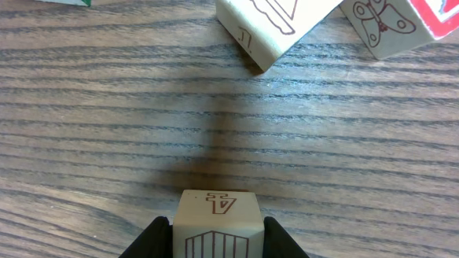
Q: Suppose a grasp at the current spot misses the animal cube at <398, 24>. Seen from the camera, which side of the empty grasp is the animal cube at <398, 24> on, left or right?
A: right
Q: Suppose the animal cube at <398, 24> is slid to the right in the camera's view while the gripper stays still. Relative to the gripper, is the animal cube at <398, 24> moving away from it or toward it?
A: away from it
